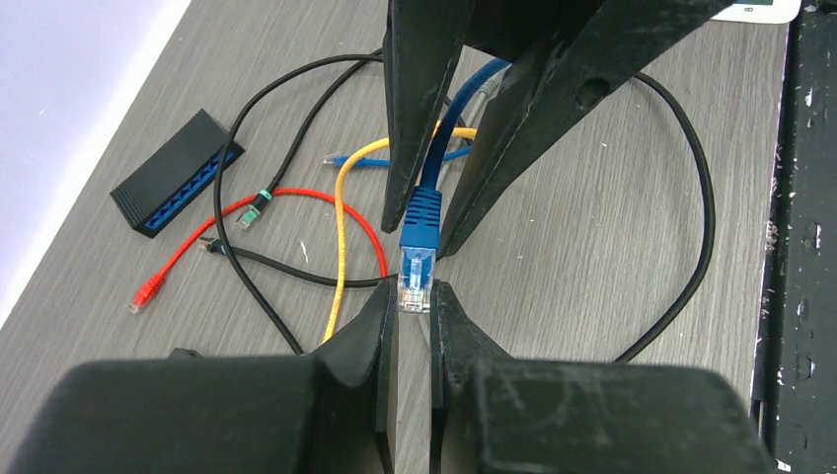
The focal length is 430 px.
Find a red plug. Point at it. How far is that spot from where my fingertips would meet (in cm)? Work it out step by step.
Where the fingertips would meet: pixel (409, 290), depth ≈ 14.9 cm
Red plug: pixel (152, 285), depth ≈ 43.1 cm
Forward = object depth - fingertip depth = 43.1 - 14.9 = 28.2 cm
Right of the fingertips ≈ -26.8 cm
Down from the fingertips ≈ 3.1 cm
Straight-line distance = sqrt(forward^2 + right^2 + down^2) = sqrt(28.2^2 + (-26.8)^2 + 3.1^2) = 39.0 cm
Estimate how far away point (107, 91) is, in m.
0.542
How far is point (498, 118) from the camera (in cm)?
13.6
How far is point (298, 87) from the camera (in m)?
0.492
